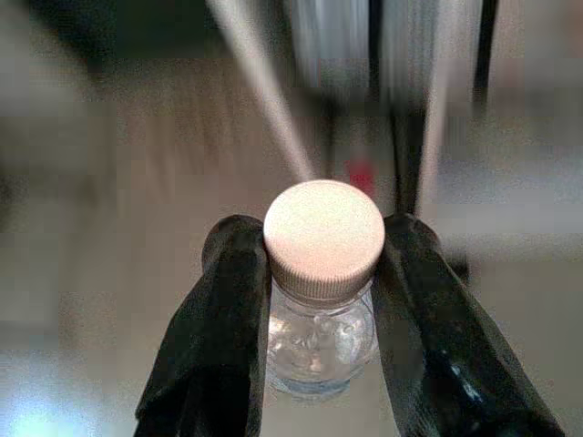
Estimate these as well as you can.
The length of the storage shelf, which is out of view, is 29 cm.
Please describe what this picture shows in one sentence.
Two black gripper fingers hold a clear container with a pale, ridged screw cap, while the background is heavily blurred.
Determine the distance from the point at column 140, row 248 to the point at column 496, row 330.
93.7 cm.
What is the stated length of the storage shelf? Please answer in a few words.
29 cm
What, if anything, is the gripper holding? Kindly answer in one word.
Bottle
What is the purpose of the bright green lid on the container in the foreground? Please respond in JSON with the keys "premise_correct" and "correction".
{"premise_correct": false, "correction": "The lid is not bright green; it is a pale, whitish colour, and it closes the container."}
